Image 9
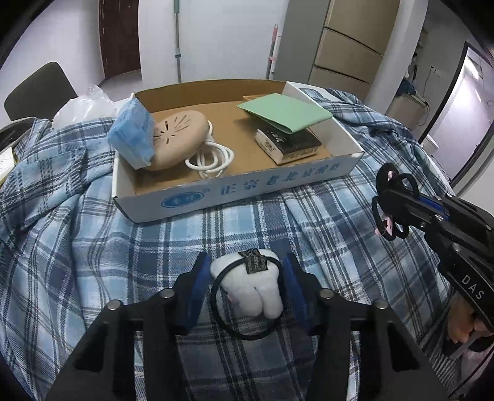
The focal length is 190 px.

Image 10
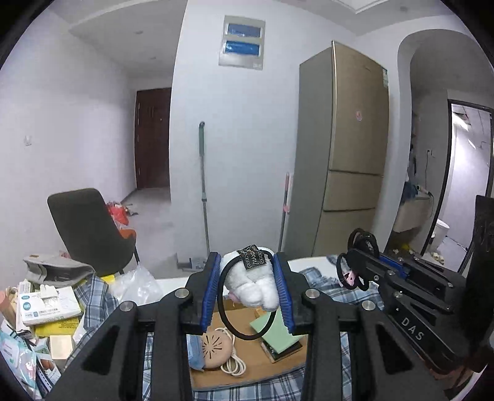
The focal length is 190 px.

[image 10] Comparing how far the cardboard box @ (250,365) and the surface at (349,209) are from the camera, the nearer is the cardboard box @ (250,365).
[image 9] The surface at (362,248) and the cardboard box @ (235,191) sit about 13cm from each other.
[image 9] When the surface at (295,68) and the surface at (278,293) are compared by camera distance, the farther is the surface at (295,68).
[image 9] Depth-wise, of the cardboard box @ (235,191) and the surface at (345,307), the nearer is the surface at (345,307).
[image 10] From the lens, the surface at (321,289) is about 43cm away.
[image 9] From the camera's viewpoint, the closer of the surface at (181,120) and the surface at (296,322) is the surface at (296,322).
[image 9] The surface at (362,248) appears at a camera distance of 15cm.
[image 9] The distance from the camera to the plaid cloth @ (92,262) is 10cm.
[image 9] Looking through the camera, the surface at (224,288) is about 11cm away.
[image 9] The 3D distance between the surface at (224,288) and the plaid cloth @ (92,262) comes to 10cm.
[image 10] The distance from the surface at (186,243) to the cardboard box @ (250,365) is 134cm.
